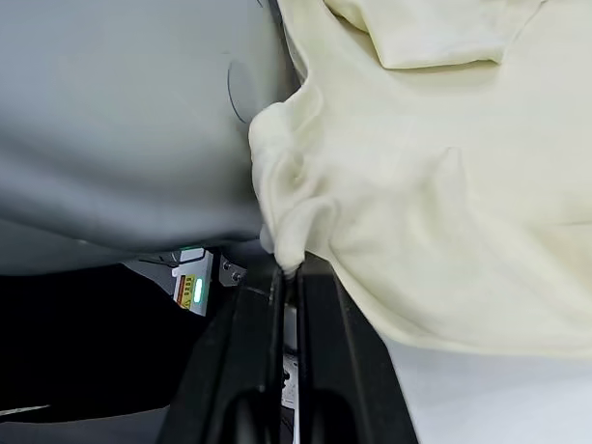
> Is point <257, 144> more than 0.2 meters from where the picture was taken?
No.
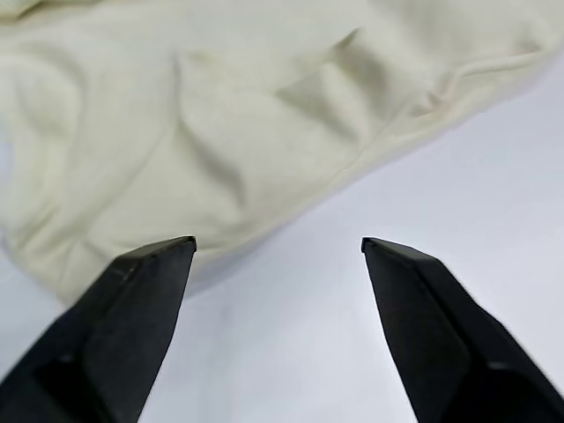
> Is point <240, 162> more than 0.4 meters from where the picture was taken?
No.
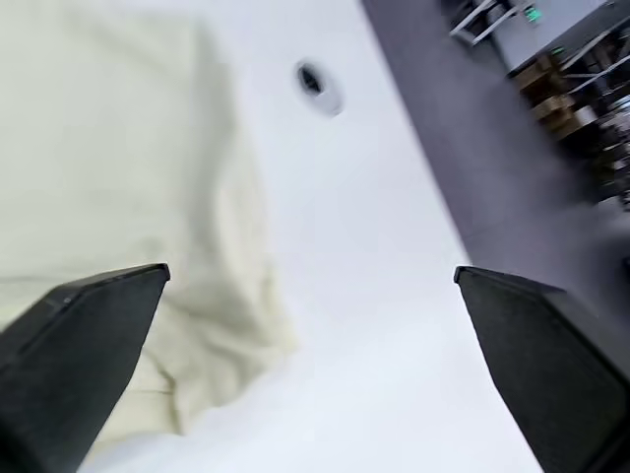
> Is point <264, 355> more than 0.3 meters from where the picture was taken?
No.
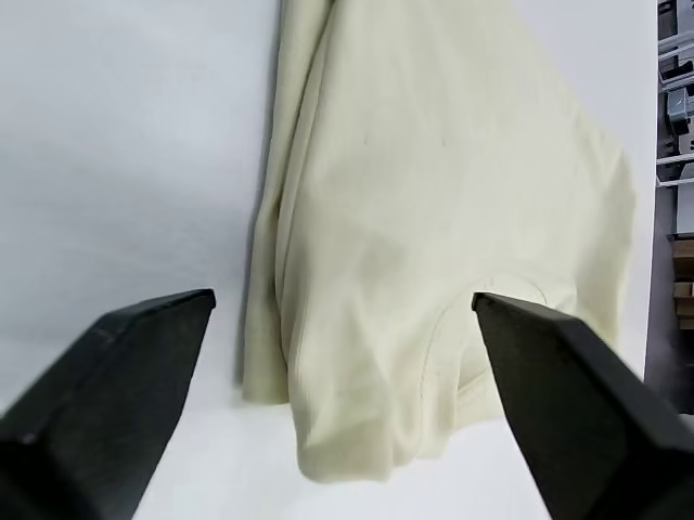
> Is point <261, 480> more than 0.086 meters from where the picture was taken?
Yes.
